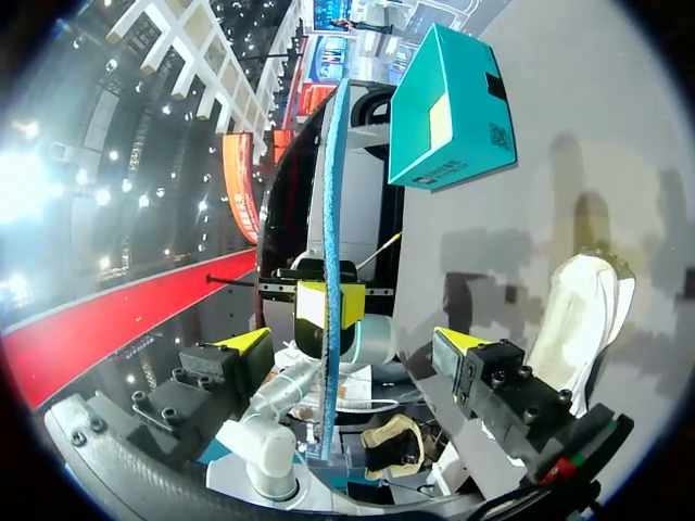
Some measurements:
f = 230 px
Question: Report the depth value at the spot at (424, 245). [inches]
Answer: About 28.0 in.

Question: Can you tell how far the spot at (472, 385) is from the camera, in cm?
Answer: Maybe 6.7 cm.

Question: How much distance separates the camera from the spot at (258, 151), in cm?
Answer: 643.7 cm.

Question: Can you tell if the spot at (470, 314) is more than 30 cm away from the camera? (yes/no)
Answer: Yes

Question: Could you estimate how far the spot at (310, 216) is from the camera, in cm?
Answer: Estimated at 251.1 cm.

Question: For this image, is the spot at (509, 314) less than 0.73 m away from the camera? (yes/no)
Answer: Yes

